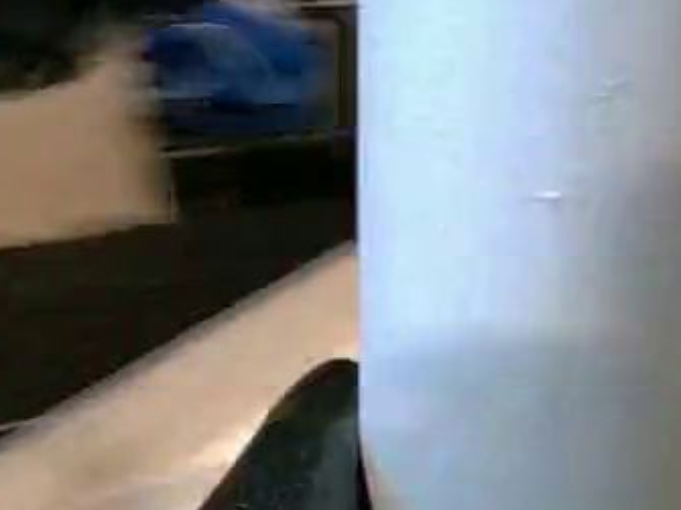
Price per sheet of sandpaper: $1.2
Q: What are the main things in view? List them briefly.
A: Pale upright surface, dark rounded object, blue item, beige surfaces
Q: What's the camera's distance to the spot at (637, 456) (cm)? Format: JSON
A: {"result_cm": 6.9}
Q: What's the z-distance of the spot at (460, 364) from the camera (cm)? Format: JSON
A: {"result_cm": 7.1}
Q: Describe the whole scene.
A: A pale, bluish-white upright surface with a few small marks fills the right half of the view. On the left, a blurry background shows beige surfaces, a dark area and a bright blue item near the top. A dark, rounded object pokes up at the bottom, beside the pale surface.
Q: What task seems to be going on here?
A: The task isn't clear, since a pale surface blocks much of the view and the rest is blurry.
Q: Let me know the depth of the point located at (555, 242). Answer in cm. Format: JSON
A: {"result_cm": 6.6}
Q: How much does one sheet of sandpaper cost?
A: One sheet of sandpaper costs $1.2.
